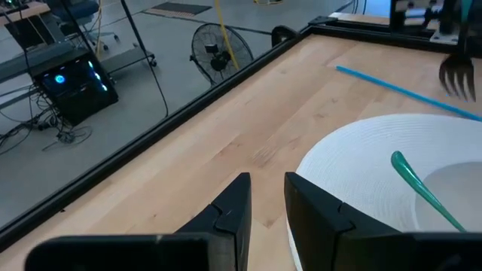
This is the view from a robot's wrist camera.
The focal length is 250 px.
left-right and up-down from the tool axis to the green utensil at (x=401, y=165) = right: 12.5cm / down: 3.7cm
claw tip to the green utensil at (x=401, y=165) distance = 15.9cm
